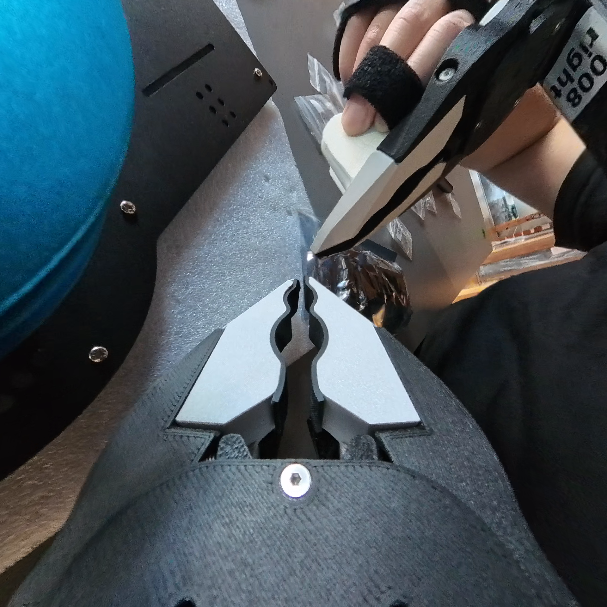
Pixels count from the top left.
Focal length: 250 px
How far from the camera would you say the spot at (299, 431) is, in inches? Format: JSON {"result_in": 5.8}
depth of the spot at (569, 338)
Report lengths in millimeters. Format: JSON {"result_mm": 216}
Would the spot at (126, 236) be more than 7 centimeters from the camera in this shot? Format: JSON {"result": true}
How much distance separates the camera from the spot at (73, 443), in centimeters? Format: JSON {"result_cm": 8.1}
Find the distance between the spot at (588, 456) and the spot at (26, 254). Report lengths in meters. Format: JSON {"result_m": 0.302}
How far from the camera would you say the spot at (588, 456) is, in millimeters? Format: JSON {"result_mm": 182}
